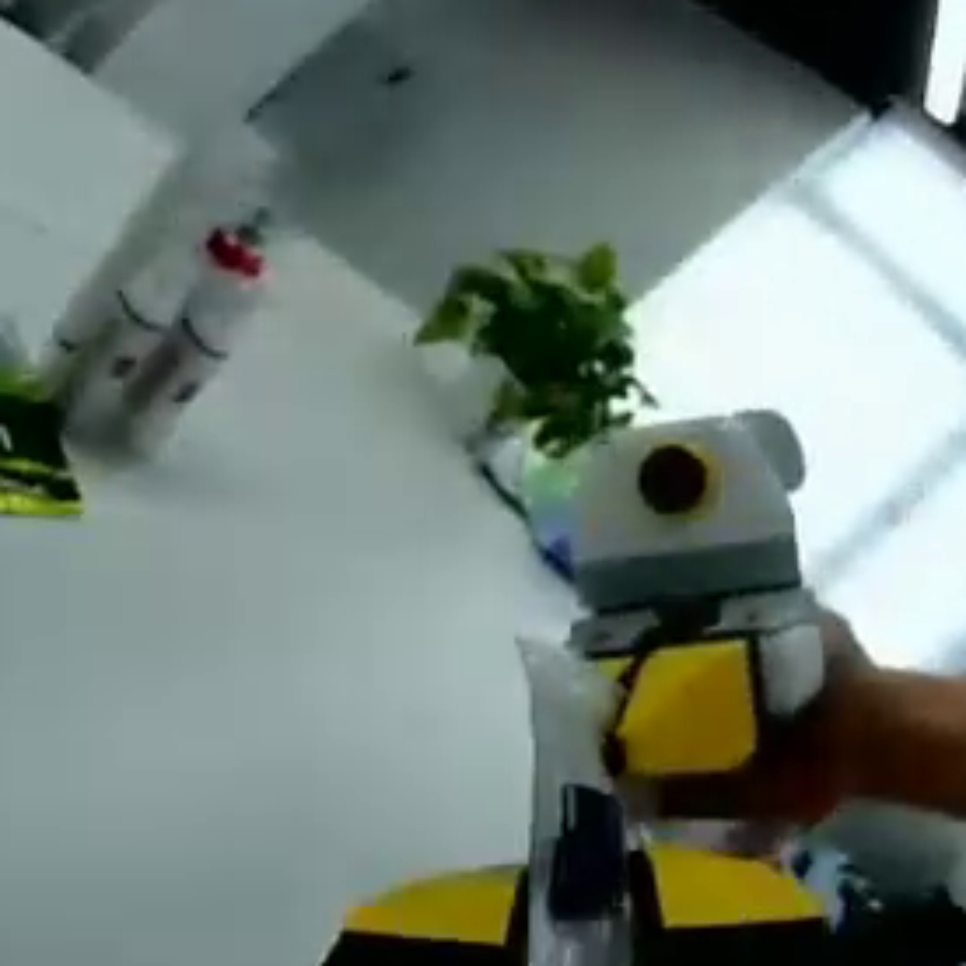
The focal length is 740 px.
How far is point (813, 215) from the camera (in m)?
2.501
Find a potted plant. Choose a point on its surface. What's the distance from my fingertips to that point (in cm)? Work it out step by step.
Where the fingertips would meet: pixel (569, 801), depth ≈ 12.4 cm
Potted plant: pixel (537, 313), depth ≈ 109.7 cm
Ahead = object depth - fingertip depth = 109.7 - 12.4 = 97.3 cm
Right of the fingertips ≈ -6.8 cm
Down from the fingertips ≈ -35.6 cm
Straight-line distance = √(ahead² + right² + down²) = √(97.3² + (-6.8)² + (-35.6)²) = 103.8 cm
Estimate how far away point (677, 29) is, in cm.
271.1
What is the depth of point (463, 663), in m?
0.571
